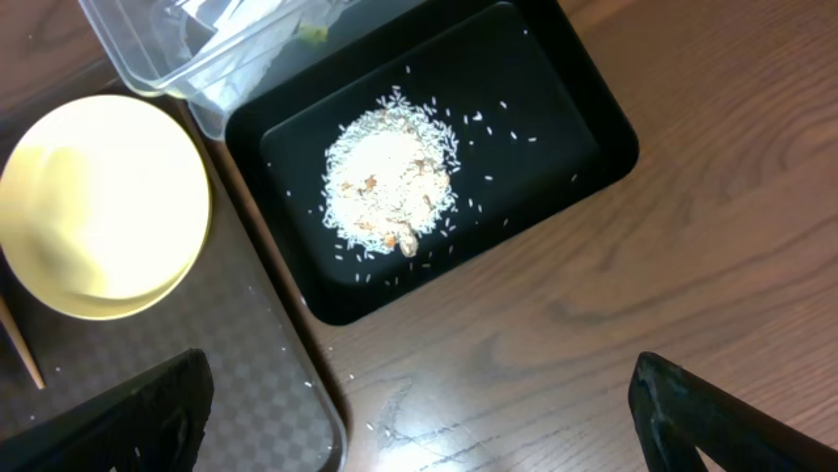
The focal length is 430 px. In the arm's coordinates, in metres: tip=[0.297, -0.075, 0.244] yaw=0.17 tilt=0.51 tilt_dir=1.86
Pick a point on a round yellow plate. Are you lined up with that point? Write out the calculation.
Round yellow plate: pixel (106, 189)
Going straight down, the gripper lands at: (437, 301)
Offset right in the picture ~ -0.288 m
Offset up in the picture ~ 0.093 m
Picture right, in the arm's axes = (cos(yaw), sin(yaw)) = (cos(0.17), sin(0.17)) = (0.986, 0.169)
Picture up, in the arm's axes = (-sin(yaw), cos(yaw)) = (-0.169, 0.986)
Move = offset right * picture right + offset up * picture up = -0.288 * (0.986, 0.169) + 0.093 * (-0.169, 0.986) = (-0.300, 0.043) m
Target = tip + move = (0.297, -0.075) + (-0.300, 0.043) = (-0.003, -0.032) m
Distance to move = sqrt((-0.300)**2 + 0.043**2) = 0.303 m
Lined up (within 0.02 m)? 0.303 >= 0.02, so no
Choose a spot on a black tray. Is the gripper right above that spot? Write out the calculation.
Black tray: pixel (490, 51)
Going straight down, the gripper lands at: (437, 301)
Offset right in the picture ~ 0.044 m
Offset up in the picture ~ 0.205 m
Picture right, in the arm's axes = (cos(yaw), sin(yaw)) = (cos(0.17), sin(0.17)) = (0.986, 0.169)
Picture up, in the arm's axes = (-sin(yaw), cos(yaw)) = (-0.169, 0.986)
Move = offset right * picture right + offset up * picture up = 0.044 * (0.986, 0.169) + 0.205 * (-0.169, 0.986) = (0.009, 0.210) m
Target = tip + move = (0.297, -0.075) + (0.009, 0.210) = (0.306, 0.135) m
Distance to move = sqrt(0.009**2 + 0.210**2) = 0.210 m
Lined up (within 0.02 m)? 0.210 >= 0.02, so no
